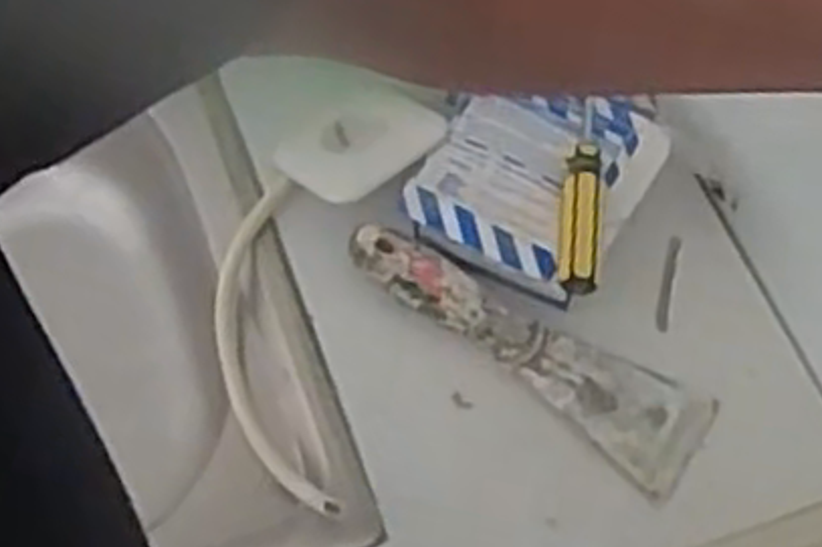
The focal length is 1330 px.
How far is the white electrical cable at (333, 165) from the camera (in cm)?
70.0
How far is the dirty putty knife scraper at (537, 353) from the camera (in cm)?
66.9
